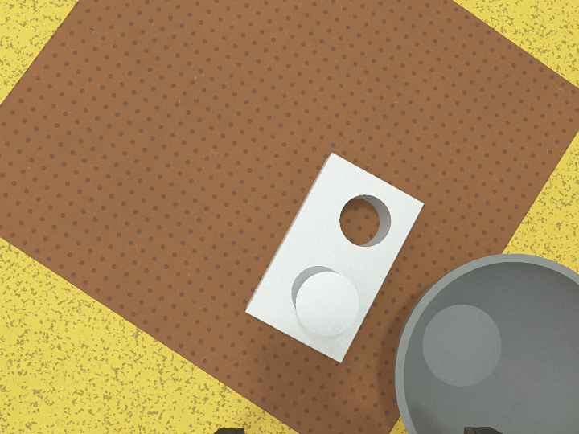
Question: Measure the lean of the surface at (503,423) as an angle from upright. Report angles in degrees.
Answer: 35

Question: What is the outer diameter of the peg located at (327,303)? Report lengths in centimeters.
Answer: 3.0

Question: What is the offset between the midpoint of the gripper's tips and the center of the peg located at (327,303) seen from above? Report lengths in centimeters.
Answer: 2.8

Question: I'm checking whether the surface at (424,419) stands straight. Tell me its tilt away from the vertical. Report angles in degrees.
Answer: 29

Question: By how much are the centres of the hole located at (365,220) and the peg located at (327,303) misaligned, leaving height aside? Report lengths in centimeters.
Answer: 4.8

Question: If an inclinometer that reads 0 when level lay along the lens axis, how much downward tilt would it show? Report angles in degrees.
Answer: 86

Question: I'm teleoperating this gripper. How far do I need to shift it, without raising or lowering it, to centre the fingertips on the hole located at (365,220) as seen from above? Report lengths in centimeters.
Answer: 7.4

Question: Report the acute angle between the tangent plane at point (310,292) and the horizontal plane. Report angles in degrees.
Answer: 0

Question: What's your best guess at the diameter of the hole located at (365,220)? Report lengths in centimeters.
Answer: 3.0

